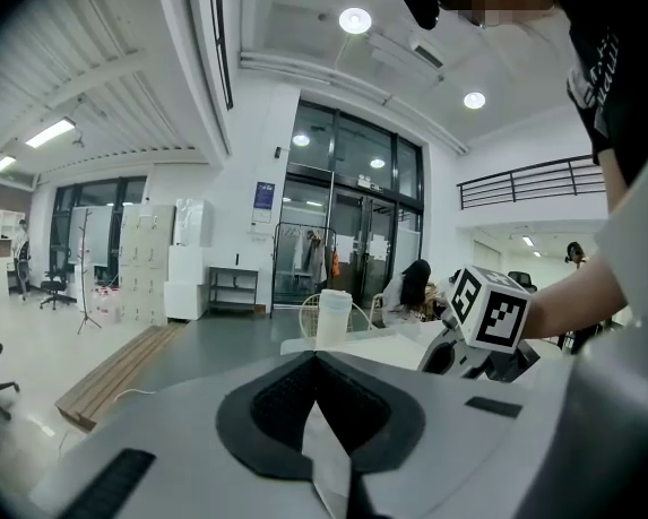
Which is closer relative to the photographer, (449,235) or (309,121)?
(309,121)

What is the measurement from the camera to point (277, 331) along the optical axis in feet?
6.635

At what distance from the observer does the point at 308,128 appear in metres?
3.018

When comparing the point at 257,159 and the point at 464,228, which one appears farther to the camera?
the point at 464,228

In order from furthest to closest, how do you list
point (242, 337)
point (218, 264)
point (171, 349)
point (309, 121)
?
point (309, 121), point (218, 264), point (242, 337), point (171, 349)

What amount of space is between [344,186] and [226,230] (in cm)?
229.9

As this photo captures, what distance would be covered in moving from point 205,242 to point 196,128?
58.07 inches

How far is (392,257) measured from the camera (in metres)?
3.700

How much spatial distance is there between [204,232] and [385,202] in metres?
3.478

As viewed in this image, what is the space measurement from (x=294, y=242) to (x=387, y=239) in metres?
2.056

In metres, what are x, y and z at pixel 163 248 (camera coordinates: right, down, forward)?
(-2.098, -0.179, 1.721)

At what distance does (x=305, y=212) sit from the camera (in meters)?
3.047

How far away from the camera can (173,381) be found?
2.756ft

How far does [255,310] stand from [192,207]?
5.865 feet

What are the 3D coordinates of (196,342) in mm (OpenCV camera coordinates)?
(-1348, 869, 1419)

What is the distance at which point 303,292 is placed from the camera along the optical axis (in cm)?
300.7

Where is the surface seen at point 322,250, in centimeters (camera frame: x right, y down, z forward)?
(-1.8, -14.2, 266.3)

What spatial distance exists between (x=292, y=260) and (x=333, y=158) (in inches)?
85.64

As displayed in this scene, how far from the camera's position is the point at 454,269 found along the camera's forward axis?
412.3 centimetres

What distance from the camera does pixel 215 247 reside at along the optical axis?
2317 mm

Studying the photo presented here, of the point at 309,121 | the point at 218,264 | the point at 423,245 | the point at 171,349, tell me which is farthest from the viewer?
the point at 423,245

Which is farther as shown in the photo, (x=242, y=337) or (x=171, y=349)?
(x=242, y=337)

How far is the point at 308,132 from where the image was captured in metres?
3.021
